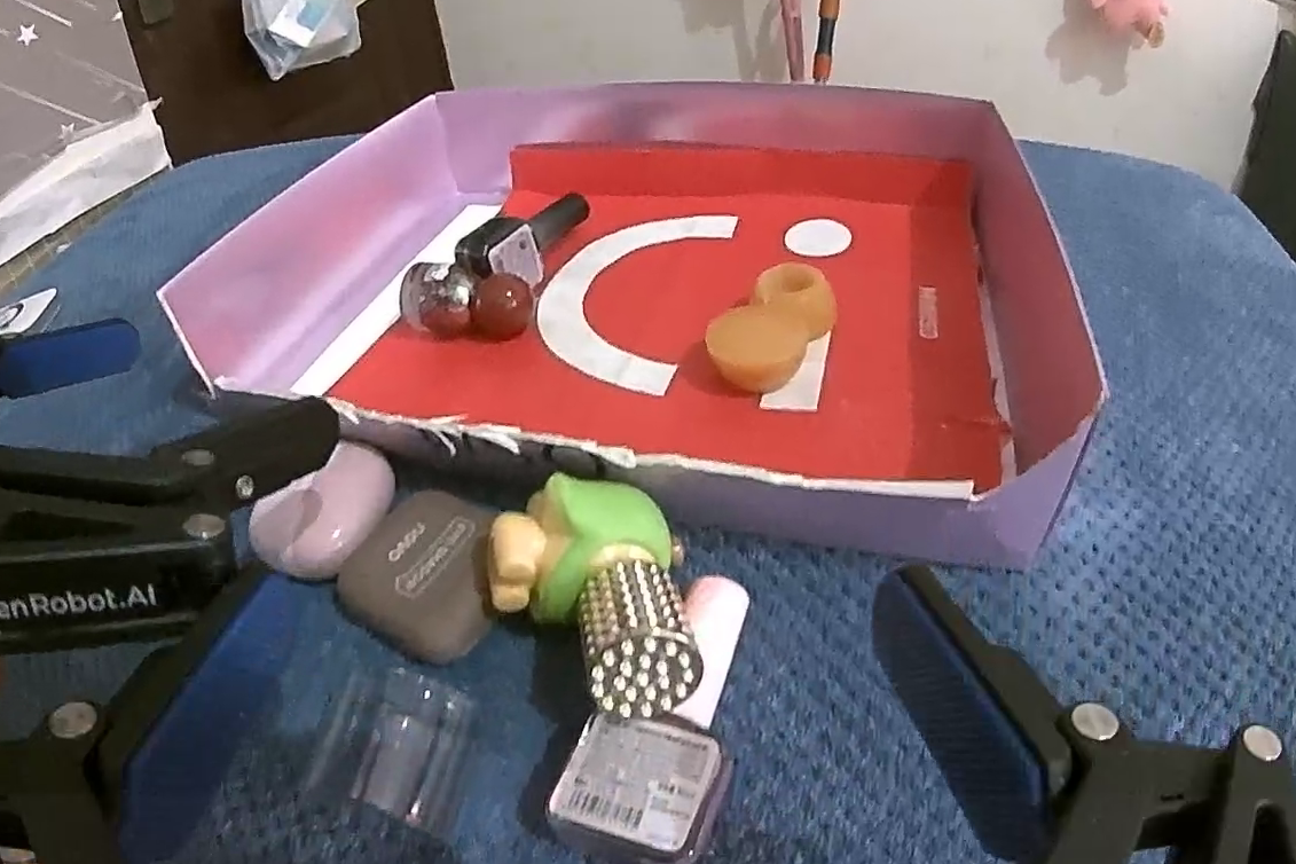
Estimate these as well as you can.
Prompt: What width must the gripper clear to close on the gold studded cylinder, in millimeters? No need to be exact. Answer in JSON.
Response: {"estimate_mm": 24}

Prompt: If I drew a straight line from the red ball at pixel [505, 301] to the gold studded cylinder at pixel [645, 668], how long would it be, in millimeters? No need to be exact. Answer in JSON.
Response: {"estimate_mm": 182}

